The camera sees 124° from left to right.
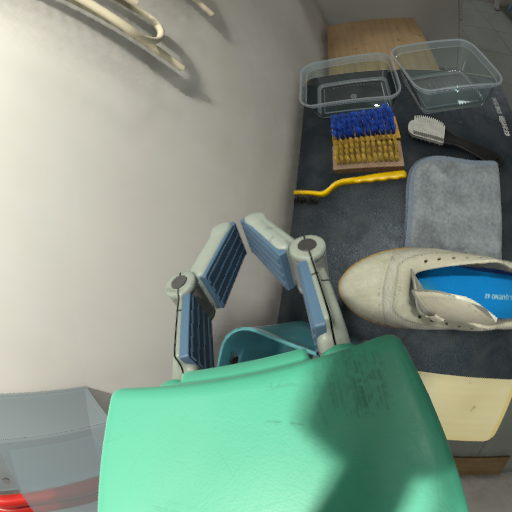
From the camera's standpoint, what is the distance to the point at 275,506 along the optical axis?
0.02 metres

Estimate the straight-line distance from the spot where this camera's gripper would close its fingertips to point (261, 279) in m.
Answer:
0.20

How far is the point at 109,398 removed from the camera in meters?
0.14

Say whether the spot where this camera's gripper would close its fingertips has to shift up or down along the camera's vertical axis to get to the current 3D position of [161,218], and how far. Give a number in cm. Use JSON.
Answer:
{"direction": "up", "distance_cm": 2.4}

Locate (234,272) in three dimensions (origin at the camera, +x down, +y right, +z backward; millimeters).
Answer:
(8, -11, -121)

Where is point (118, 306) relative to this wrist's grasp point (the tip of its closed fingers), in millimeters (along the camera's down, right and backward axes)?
(44, -97, -26)

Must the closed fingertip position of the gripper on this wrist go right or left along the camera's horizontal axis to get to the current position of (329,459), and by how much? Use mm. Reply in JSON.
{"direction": "right", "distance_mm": 18}

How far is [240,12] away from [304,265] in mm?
379

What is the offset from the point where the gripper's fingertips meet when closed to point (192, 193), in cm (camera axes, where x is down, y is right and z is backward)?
(-5.1, -5.2, -7.9)

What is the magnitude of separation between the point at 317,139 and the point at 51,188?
378mm

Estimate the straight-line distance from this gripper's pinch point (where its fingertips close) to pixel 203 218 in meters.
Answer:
0.11

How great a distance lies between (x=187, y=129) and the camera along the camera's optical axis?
0.618ft

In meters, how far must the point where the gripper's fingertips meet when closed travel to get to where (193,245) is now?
0.10

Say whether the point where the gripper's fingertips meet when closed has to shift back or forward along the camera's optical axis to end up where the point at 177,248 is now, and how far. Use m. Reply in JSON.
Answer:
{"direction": "forward", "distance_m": 0.072}

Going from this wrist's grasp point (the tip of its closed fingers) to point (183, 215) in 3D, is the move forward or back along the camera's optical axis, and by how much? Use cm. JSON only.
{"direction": "forward", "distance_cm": 7.3}

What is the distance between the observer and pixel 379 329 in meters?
0.28

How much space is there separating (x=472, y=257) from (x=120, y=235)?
0.31m

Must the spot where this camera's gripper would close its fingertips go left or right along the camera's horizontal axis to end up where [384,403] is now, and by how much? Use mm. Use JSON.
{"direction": "right", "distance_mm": 28}

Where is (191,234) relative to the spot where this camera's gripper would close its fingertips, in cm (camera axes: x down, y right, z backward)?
(-1.3, -5.3, -8.4)

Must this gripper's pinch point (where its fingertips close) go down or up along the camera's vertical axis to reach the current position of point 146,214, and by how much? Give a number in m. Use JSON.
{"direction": "up", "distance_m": 0.026}
